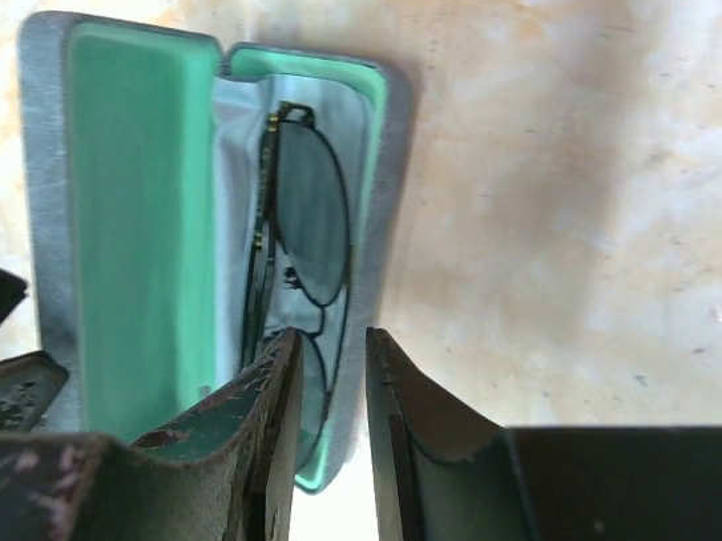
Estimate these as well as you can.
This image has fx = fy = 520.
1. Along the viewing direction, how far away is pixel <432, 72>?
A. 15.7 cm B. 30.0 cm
A.
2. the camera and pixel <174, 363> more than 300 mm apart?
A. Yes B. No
B.
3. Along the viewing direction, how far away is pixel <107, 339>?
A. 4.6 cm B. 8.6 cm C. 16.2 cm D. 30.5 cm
C.
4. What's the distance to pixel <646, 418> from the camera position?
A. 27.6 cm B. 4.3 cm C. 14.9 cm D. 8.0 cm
C.
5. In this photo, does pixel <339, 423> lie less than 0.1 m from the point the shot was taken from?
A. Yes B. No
B.
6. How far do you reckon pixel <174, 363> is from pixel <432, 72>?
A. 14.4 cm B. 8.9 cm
A.
